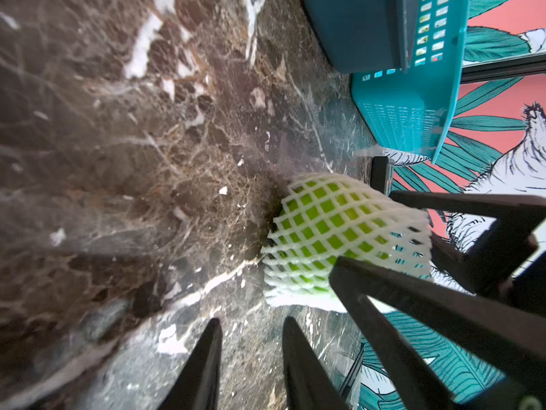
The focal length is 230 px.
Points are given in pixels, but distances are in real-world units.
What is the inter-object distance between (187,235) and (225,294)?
0.151 feet

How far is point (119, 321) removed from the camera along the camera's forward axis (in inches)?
3.14

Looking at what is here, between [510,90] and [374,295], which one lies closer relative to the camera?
[374,295]

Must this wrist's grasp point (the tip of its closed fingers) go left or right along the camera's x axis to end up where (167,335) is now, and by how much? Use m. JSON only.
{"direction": "left", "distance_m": 0.037}

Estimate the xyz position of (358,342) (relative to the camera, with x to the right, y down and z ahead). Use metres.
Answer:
(0.207, 0.316, 0.596)

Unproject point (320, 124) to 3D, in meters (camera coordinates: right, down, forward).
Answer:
(0.045, -0.074, 0.229)

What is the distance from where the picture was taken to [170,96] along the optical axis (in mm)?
87

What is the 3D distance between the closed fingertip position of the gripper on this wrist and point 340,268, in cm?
4.8

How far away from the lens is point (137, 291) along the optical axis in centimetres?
8.4

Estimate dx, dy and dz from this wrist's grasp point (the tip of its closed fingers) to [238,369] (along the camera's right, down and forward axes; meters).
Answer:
(-0.014, 0.051, 0.054)

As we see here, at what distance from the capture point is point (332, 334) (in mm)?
366

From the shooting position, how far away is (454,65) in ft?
0.73

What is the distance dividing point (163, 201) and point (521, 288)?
204mm

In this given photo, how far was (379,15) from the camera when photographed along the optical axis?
15.8 centimetres

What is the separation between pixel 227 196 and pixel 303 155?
0.332 ft

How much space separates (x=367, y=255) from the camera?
0.13 m

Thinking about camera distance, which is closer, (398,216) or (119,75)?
(119,75)

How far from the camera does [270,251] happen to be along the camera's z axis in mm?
157

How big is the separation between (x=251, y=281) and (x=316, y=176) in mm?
80

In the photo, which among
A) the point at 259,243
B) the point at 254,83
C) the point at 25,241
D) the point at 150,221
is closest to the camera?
the point at 25,241

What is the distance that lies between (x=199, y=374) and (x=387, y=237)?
11.0 centimetres

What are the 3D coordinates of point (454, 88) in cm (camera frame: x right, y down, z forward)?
(16.6, -10.1, 22.7)

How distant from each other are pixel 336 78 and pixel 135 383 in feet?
0.94

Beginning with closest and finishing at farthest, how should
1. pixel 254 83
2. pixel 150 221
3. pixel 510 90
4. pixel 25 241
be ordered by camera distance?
pixel 25 241 < pixel 150 221 < pixel 254 83 < pixel 510 90

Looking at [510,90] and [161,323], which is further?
[510,90]

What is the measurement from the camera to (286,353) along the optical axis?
0.09m

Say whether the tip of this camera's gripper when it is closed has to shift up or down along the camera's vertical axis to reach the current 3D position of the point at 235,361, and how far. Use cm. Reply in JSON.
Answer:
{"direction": "down", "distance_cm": 4.5}
